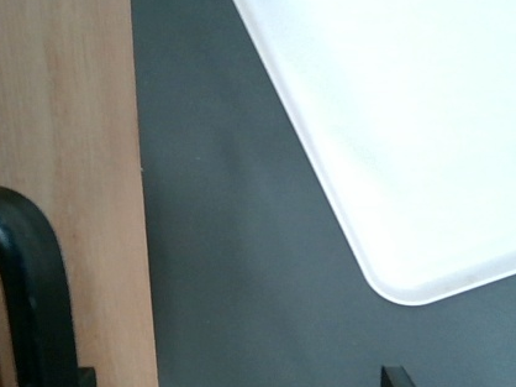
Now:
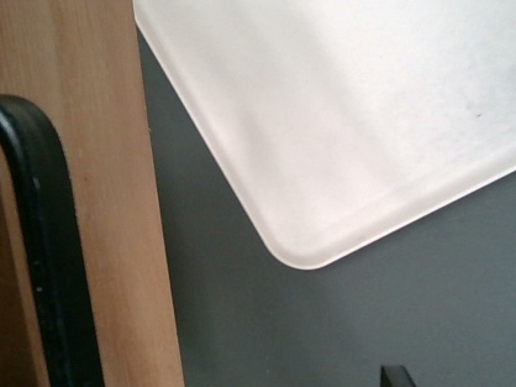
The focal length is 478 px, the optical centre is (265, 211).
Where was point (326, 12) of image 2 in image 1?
[464, 38]
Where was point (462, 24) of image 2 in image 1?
out of view
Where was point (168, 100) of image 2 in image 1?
[268, 113]
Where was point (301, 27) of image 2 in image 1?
[434, 51]
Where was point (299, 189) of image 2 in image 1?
[408, 222]
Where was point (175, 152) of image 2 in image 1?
[270, 169]
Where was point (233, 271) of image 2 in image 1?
[321, 299]
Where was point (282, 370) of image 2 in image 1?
out of view
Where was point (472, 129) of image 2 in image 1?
out of view
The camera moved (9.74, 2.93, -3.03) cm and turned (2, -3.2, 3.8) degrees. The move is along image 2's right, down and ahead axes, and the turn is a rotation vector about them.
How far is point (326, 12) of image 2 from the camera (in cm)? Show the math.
Match in image 1: (464, 38)
Lens distortion: small
With the camera's turn undone = (464, 38) rotated by (-2, 3.2, -3.8) degrees = (482, 39)
Shift in x = 482 − 326 = 156 px
Pixels from centre = 482 − 265 = 217 px
Depth = (focal length × move right − pixels from centre × move ahead) / shift = (478 × 9.74 − 217 × (-3.03)) / 156 = (4655.72 − (-657.51)) / 156 = 5313.23 / 156 = 34.1 cm
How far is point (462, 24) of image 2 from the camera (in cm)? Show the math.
Match in image 1: out of view, so can't triangulate
Depth by eye ≈ 31.2 cm
